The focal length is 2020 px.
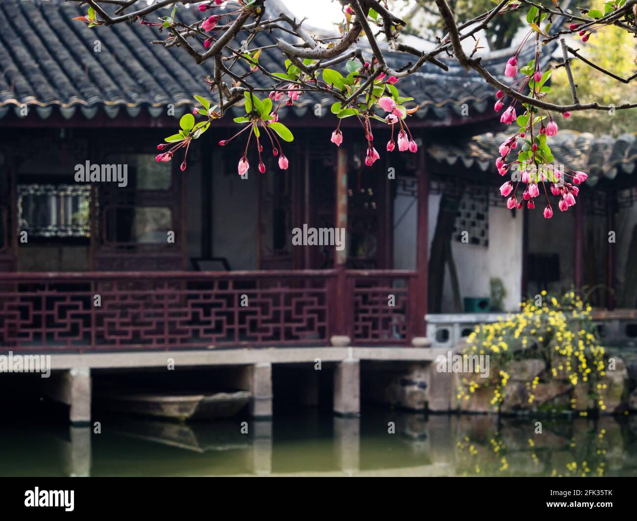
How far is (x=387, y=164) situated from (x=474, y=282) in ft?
9.54

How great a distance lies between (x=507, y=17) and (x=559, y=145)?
1309 centimetres

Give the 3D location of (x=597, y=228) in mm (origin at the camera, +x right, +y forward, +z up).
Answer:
(3593, 26109, 417)

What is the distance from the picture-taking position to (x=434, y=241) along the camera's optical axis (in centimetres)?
2319

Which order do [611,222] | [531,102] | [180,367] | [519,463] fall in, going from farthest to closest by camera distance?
1. [611,222]
2. [180,367]
3. [519,463]
4. [531,102]

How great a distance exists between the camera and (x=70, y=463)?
15.9 m

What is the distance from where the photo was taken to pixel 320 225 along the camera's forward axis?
70.0ft

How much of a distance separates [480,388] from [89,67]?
4.96 meters

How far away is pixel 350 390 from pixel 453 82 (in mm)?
3537

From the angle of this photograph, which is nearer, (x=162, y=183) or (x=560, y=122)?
(x=162, y=183)

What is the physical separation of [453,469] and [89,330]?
4.26 m

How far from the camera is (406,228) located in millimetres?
24875

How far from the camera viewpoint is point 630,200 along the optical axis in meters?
23.9

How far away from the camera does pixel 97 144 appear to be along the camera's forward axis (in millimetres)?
19797

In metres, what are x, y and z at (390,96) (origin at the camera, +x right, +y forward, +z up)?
(0.27, 7.68, 0.62)

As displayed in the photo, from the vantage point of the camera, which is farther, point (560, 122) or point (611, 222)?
point (560, 122)

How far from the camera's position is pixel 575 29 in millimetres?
7945

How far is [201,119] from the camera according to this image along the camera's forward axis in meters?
20.0

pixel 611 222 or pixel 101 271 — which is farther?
pixel 611 222

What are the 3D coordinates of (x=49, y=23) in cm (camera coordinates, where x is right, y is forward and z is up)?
(-286, 2158, 253)

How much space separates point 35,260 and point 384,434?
18.2 feet

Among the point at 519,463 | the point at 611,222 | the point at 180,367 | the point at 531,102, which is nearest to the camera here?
the point at 531,102

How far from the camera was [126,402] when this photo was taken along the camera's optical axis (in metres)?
19.7
